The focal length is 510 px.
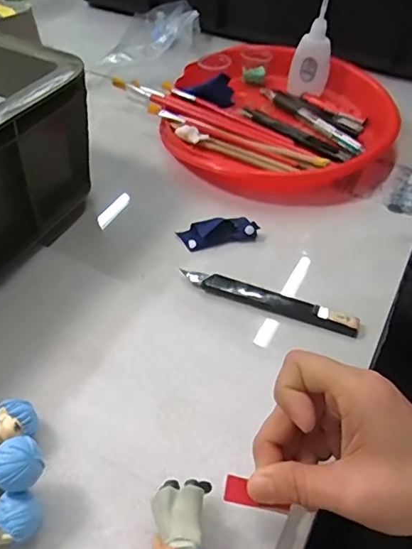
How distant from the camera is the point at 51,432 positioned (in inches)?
12.54

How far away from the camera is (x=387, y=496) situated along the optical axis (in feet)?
0.753

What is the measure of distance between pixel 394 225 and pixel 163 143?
0.788 ft

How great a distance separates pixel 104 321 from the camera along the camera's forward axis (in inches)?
14.85

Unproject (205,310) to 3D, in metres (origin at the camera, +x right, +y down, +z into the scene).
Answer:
(0.000, 0.027, 0.388)

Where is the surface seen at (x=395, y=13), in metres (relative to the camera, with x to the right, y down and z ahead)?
(0.234, -0.323, 0.639)

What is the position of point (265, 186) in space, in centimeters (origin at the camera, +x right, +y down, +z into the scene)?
(5.4, -8.0, 46.8)

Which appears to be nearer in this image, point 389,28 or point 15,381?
point 15,381

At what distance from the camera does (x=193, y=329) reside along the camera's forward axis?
0.375 m

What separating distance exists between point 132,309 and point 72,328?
4.6 centimetres

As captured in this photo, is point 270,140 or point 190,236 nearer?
point 190,236

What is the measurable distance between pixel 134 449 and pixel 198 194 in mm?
258

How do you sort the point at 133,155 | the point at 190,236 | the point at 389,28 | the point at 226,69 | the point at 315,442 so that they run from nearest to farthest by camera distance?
the point at 315,442 < the point at 190,236 < the point at 133,155 < the point at 226,69 < the point at 389,28

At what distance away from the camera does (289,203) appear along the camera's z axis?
1.552ft

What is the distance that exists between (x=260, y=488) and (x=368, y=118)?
45.0 cm

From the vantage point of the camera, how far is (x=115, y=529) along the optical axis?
0.919ft

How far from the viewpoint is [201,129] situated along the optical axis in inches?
20.84

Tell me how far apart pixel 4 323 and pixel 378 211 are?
0.340 m

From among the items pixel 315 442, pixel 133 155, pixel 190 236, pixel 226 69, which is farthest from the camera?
pixel 226 69

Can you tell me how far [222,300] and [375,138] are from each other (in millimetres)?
280

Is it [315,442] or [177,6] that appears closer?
[315,442]

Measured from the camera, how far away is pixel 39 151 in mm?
383

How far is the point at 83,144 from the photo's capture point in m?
0.443
